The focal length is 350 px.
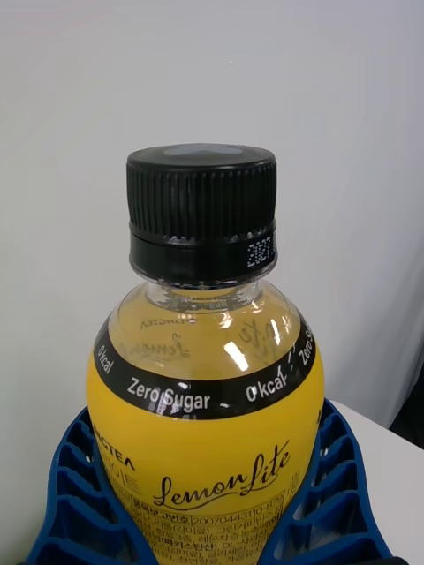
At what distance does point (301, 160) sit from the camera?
14.15 inches

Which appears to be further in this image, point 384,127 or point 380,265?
point 380,265

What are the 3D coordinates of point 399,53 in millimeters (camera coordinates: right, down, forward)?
(239, -293, 435)

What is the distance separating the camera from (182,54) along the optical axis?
0.742 ft

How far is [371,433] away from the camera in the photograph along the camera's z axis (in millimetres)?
622

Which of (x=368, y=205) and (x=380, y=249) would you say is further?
(x=380, y=249)

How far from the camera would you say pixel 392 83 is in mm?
447

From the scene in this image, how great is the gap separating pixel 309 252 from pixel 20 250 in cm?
33.5

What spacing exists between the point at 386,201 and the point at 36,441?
1.873 feet

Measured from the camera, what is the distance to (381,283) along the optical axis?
0.673 m

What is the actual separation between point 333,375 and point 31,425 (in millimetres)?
565

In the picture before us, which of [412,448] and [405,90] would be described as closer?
[405,90]

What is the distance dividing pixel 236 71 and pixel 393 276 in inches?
23.47

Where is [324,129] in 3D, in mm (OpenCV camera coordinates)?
(122, -167, 370)

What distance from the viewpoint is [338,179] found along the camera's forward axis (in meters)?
0.429

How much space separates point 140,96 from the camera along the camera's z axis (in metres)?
0.216

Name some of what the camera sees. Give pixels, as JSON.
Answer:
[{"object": "PET bottle", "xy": [205, 415]}]

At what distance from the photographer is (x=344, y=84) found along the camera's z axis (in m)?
0.369
